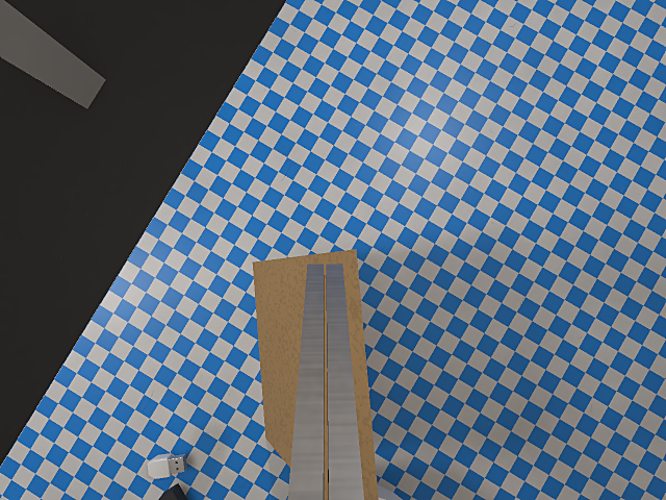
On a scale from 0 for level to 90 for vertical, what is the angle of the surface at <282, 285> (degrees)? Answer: 54
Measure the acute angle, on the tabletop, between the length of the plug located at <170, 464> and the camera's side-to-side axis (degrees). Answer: 8
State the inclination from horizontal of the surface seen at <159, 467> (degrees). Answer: 0
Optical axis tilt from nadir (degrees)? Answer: 2
